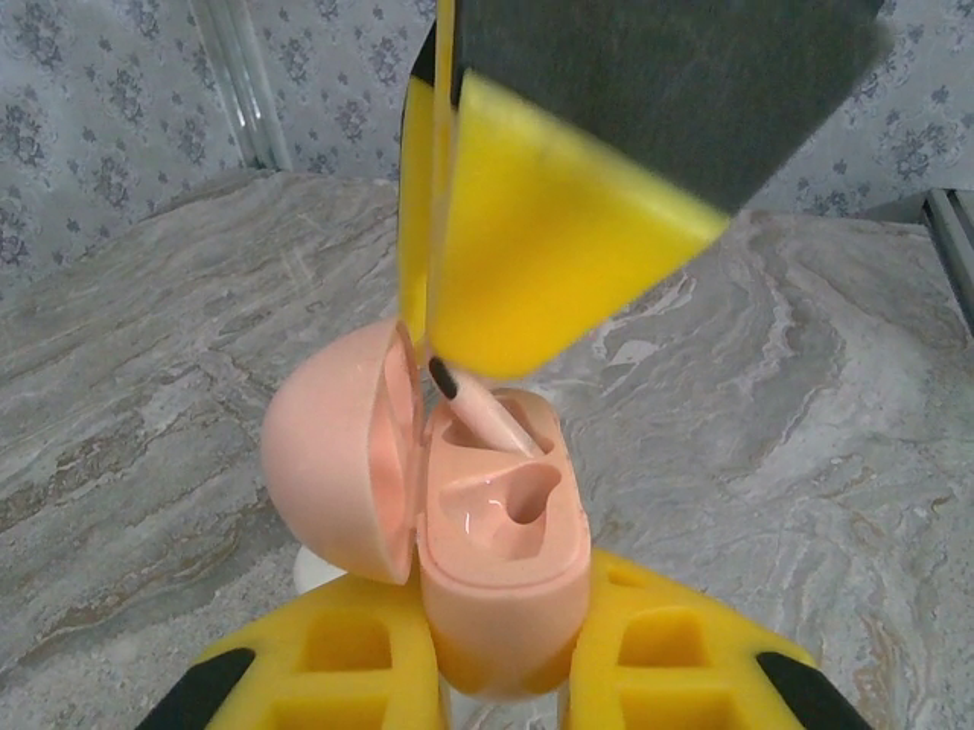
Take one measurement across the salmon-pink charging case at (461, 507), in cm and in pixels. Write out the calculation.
True span ≈ 4.4 cm
Opposite edges: (306, 361), (582, 621)
Apparent span = sqrt((582 - 306)^2 + (621 - 361)^2) = 379 px
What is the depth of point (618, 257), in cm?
7.2
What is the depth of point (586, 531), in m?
0.071
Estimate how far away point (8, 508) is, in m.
0.313
